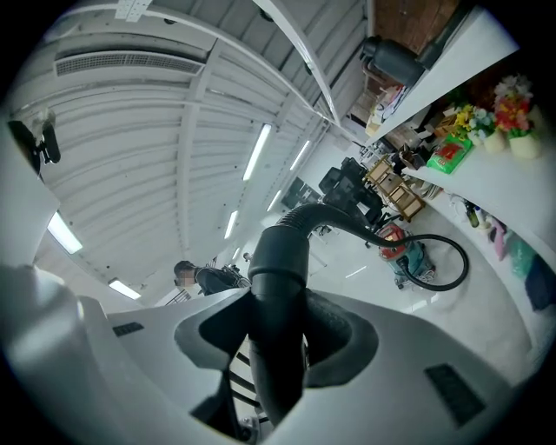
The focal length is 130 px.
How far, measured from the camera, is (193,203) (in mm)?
2383

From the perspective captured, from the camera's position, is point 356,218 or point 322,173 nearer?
point 356,218

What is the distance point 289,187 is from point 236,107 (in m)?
3.769

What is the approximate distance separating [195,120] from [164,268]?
3595 mm

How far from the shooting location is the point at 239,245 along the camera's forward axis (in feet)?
19.847

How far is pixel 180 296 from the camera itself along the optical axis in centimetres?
331.9

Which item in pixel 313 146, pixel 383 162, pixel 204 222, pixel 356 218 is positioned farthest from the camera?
pixel 313 146

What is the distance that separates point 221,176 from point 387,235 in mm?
2855

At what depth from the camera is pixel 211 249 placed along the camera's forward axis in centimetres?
445.1

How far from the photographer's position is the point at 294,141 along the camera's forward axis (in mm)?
4000

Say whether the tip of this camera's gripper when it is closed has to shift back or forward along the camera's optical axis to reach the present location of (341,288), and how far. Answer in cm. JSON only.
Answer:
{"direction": "forward", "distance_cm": 147.2}

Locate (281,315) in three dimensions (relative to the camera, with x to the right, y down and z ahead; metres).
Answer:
(0.004, 0.068, 0.087)

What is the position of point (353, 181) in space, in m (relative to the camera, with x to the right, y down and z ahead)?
(0.890, -0.495, 1.339)

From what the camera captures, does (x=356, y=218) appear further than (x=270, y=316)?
Yes

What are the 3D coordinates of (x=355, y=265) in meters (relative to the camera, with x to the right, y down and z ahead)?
(1.149, 0.591, 1.666)

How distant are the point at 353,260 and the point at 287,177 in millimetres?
3897

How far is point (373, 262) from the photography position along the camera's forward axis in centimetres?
137.5

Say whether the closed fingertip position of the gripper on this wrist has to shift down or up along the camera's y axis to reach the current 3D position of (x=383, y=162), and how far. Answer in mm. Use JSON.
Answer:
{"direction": "up", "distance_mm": 718}

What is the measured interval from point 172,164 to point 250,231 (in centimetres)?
442.0

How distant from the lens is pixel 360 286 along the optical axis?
4.222 feet

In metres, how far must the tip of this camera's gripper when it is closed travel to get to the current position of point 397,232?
1.122

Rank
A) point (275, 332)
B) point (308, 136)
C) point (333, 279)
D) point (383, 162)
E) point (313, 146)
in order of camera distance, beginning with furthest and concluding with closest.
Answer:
point (313, 146) → point (308, 136) → point (333, 279) → point (383, 162) → point (275, 332)

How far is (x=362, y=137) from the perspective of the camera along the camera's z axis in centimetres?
127.2

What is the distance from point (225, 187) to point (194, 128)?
1.762 m

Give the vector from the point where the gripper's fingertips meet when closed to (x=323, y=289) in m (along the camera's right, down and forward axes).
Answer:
(0.788, 1.013, 1.828)

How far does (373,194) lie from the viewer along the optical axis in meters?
1.339
